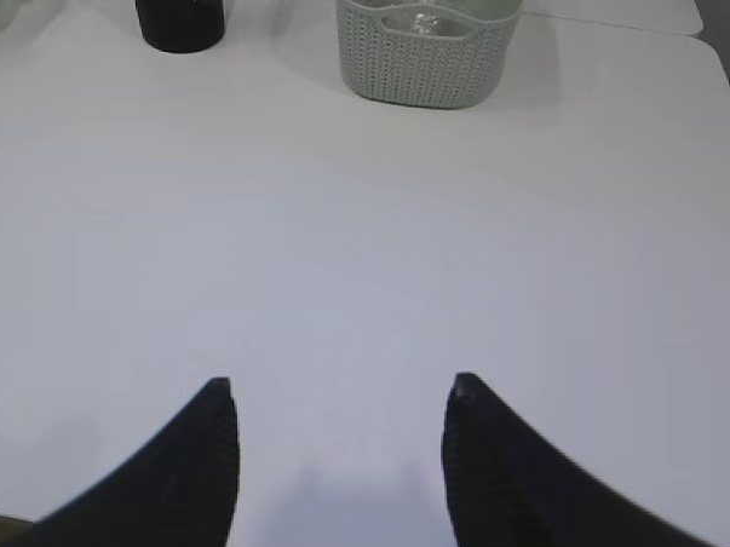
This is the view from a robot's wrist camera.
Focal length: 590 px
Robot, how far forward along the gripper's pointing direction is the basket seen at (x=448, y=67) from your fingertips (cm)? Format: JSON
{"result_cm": 40.8}
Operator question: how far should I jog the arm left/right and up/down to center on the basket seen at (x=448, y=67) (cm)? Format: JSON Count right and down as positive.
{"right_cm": 9.7, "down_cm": -2.1}
